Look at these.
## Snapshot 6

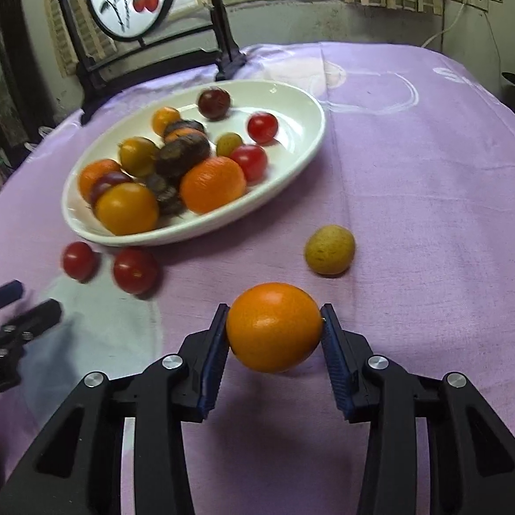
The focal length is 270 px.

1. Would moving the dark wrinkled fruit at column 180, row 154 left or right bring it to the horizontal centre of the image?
Right.
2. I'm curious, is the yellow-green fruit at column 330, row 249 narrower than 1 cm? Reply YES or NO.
NO.
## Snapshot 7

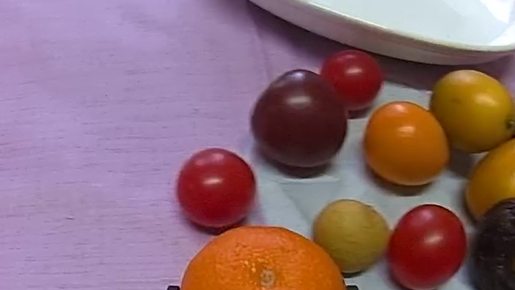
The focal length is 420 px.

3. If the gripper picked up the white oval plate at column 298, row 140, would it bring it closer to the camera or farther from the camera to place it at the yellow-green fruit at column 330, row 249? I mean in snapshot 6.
Closer.
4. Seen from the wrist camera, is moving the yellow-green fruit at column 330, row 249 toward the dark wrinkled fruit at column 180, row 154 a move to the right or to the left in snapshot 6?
Left.
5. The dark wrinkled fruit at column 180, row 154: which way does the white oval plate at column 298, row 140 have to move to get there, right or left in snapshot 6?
Left.
